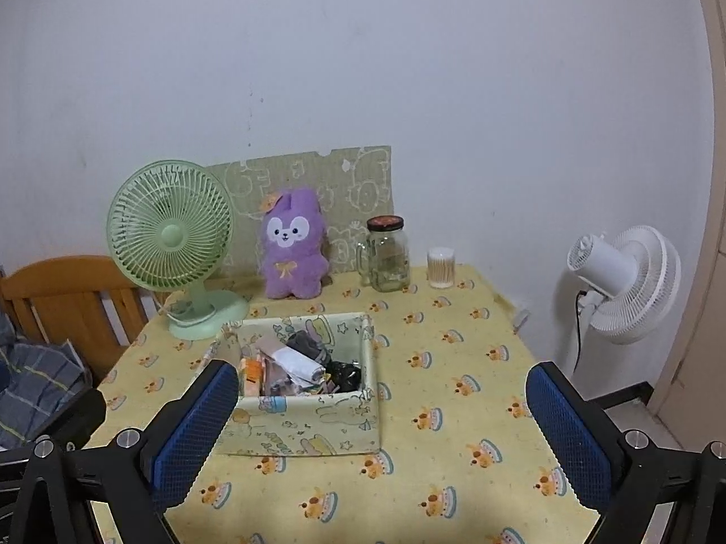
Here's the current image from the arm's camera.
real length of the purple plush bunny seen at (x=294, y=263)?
Approximately 0.222 m.
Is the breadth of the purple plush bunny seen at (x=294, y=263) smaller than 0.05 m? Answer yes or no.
No.
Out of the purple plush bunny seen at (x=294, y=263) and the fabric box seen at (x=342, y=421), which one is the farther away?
The purple plush bunny.
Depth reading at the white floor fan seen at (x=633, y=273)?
Approximately 0.631 m.
